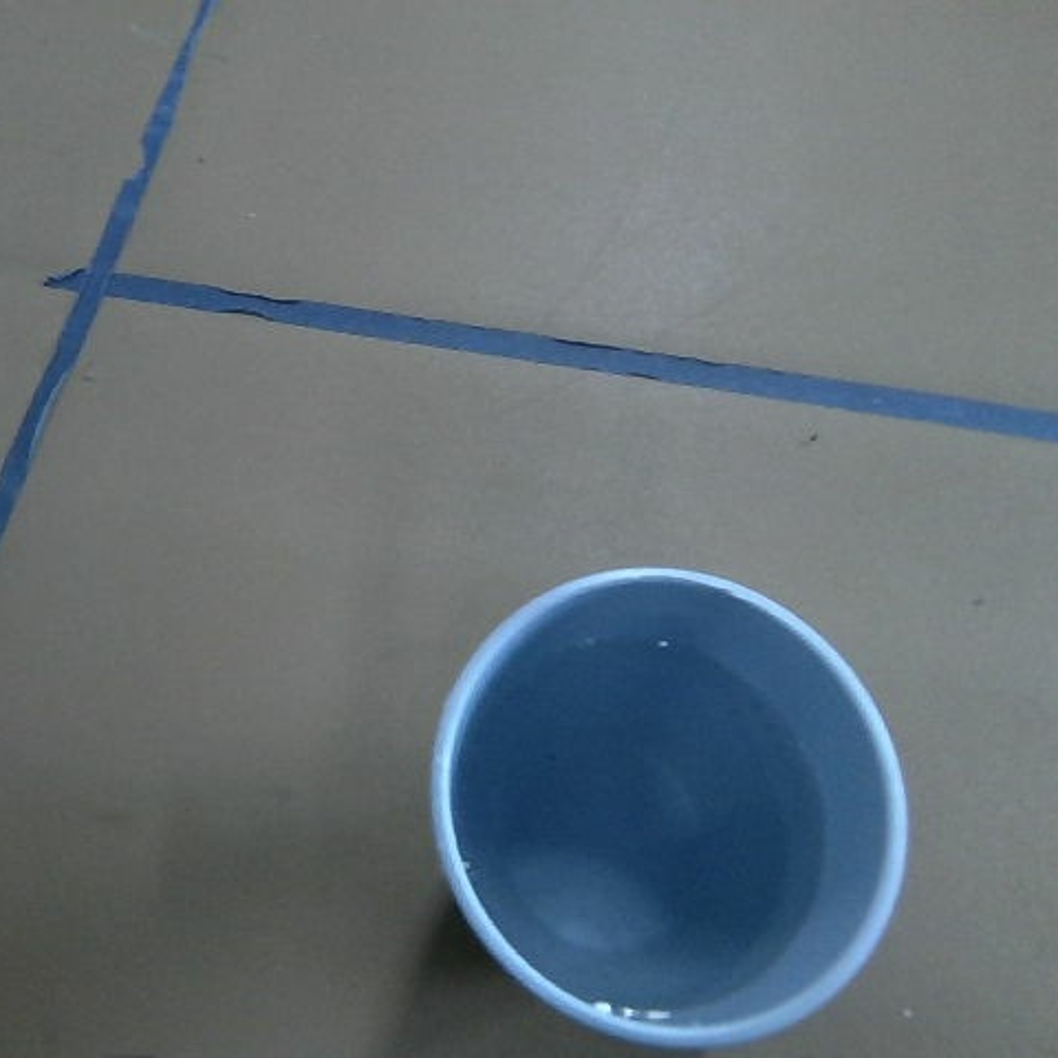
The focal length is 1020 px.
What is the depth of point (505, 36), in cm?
38.2
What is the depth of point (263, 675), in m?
0.292
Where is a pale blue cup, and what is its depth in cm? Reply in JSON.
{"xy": [671, 805], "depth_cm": 24.7}
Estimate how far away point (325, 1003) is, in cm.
25.7
